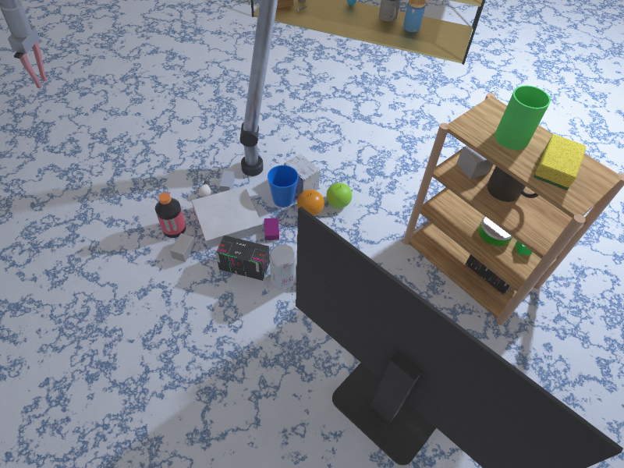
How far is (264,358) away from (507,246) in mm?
663

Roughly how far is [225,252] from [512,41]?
61.77 inches

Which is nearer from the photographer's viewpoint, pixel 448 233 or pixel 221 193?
pixel 448 233

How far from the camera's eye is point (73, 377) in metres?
1.137

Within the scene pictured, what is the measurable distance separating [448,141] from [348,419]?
999 millimetres

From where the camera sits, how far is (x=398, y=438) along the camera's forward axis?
1.075 meters

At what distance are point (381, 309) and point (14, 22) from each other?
3.401ft

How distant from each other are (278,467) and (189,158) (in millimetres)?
965

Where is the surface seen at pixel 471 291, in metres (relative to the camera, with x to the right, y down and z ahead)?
(0.426, 0.153, 1.306)

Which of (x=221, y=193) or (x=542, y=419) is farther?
(x=221, y=193)

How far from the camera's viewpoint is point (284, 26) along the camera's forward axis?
6.716 feet

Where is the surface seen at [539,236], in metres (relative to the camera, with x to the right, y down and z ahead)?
(0.497, 0.006, 1.069)

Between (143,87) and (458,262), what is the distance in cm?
125.8

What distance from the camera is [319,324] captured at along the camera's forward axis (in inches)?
43.90

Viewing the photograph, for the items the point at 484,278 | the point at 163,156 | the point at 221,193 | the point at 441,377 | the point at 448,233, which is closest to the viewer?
the point at 441,377

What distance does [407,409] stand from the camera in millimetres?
1113

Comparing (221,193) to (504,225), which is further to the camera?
(221,193)

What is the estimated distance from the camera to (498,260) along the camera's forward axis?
1.197 m

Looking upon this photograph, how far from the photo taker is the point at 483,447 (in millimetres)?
901

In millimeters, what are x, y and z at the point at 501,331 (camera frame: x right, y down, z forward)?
(483, 250, 1249)

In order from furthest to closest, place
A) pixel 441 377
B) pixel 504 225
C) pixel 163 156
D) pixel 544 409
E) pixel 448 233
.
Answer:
pixel 163 156
pixel 448 233
pixel 504 225
pixel 441 377
pixel 544 409

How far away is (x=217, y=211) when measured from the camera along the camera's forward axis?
140.0cm

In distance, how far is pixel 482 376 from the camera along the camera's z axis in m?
0.763
